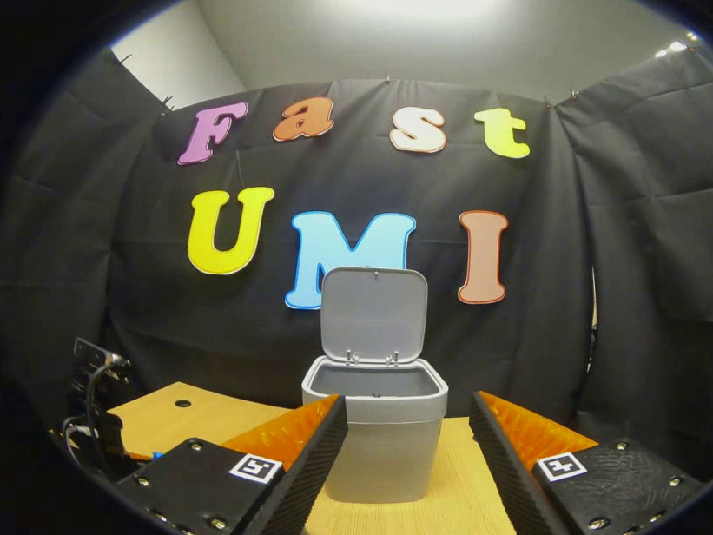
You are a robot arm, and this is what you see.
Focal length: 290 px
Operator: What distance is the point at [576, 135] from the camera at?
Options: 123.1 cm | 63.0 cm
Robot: 63.0 cm
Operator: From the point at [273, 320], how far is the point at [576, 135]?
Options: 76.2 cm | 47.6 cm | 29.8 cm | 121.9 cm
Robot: 121.9 cm
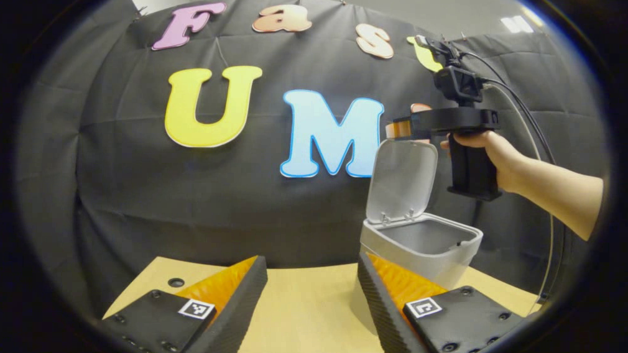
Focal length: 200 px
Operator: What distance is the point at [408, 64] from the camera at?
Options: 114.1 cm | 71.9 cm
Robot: 71.9 cm
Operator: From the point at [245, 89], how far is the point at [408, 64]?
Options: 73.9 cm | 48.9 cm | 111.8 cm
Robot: 73.9 cm
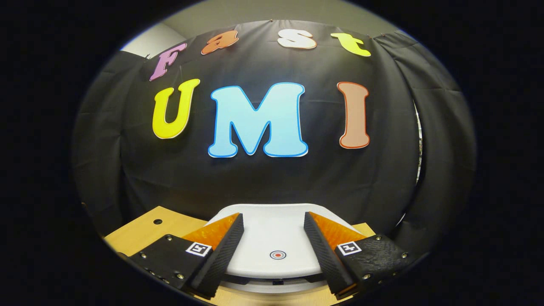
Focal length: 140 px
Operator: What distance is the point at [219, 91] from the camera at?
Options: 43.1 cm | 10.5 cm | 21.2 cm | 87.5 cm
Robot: 43.1 cm
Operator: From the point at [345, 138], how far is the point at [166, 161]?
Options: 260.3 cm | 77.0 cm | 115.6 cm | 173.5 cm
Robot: 77.0 cm
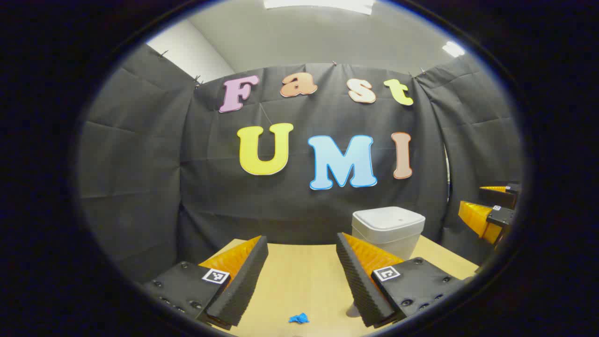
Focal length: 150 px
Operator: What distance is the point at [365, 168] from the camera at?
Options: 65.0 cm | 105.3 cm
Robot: 65.0 cm
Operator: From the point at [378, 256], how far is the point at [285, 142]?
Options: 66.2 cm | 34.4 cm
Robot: 66.2 cm
